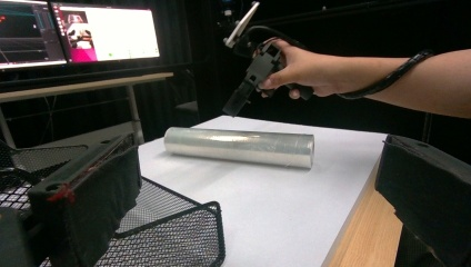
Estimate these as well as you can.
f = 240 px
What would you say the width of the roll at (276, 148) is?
Something like 5.5 cm.
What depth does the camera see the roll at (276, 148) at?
Depth: 42.4 cm.
